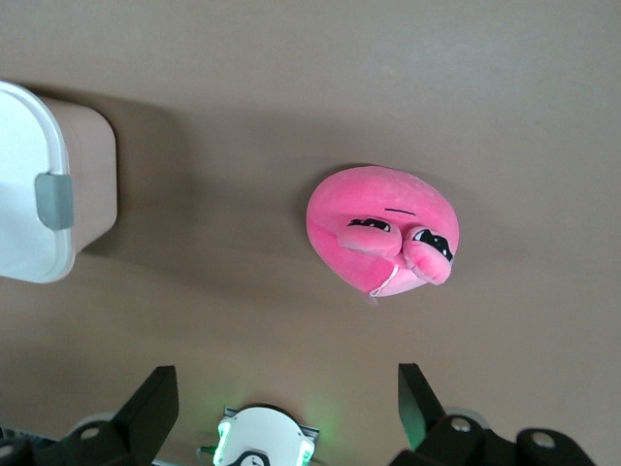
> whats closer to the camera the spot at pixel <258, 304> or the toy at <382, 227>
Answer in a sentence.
Looking at the spot at pixel <258, 304> and the toy at <382, 227>, the camera sits closer to the toy at <382, 227>.
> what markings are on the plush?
It has a cartoon face with black-and-white eyes and a thin dark line above them.
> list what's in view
A pink plush toy, a pale container with a grey clip, black gripper fingers and a white device with green lights, all over a plain beige-grey surface.
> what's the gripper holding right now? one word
Nothing
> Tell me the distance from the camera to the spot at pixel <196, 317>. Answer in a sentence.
From where the picture was taken, the spot at pixel <196, 317> is about 0.652m away.
